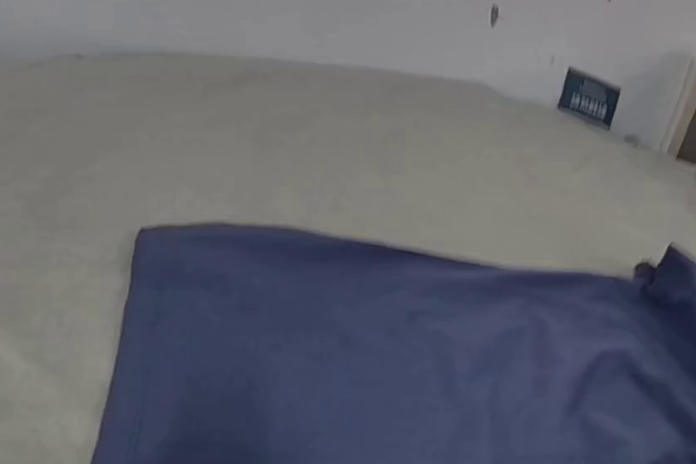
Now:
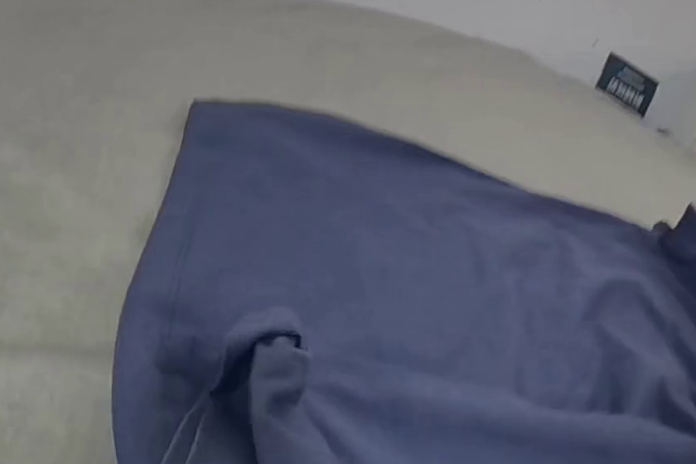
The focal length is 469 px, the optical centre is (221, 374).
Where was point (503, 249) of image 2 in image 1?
[473, 357]
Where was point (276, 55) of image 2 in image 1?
[226, 150]
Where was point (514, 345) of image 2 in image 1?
out of view
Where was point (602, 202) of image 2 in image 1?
[576, 257]
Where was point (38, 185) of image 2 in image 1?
out of view
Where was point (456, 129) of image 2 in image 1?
[417, 209]
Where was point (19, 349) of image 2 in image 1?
out of view
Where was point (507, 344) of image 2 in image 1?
out of view
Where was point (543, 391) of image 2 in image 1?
out of view
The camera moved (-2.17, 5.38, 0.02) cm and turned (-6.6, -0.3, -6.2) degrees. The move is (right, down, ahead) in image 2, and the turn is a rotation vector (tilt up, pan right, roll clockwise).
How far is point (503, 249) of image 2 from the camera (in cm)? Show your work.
Same point in image 1: (473, 357)
Lens distortion: too large to triangulate
Depth ≈ 24.8 cm
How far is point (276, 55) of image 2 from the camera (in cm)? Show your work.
Same point in image 1: (226, 150)
Lens distortion: too large to triangulate
Depth ≈ 39.3 cm
